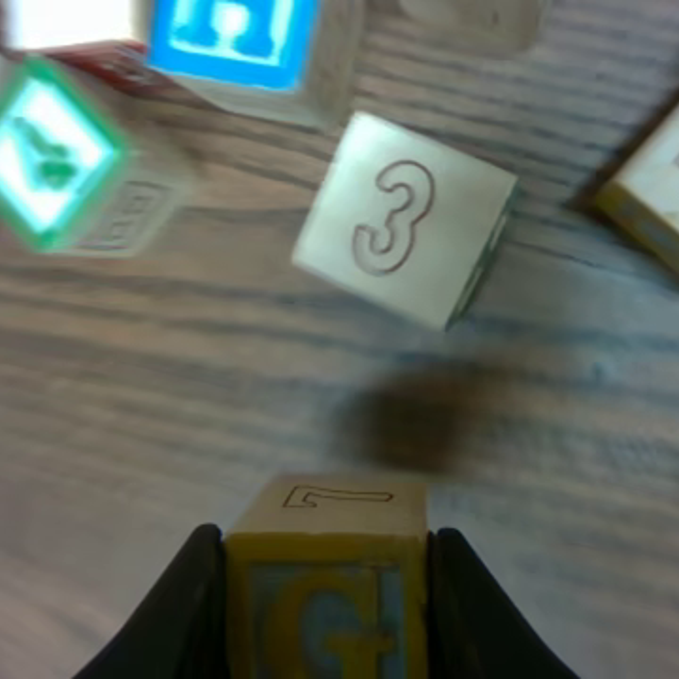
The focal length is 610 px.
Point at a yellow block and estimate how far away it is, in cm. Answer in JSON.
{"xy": [327, 538], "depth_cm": 8.0}
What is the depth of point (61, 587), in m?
0.167
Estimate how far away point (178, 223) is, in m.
0.149
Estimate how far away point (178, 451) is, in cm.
15.5
